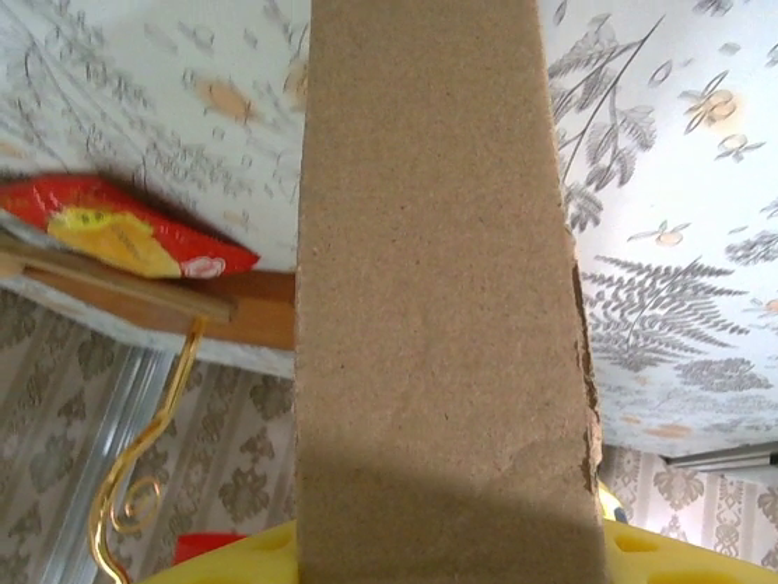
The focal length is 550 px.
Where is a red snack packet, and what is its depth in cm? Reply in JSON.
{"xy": [81, 210], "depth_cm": 24.7}
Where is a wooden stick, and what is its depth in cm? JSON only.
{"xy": [66, 265], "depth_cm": 30.6}
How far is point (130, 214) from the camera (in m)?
0.24
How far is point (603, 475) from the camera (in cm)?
72.6
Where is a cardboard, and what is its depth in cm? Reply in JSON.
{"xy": [452, 539], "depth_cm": 6.7}
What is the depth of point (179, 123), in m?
0.18
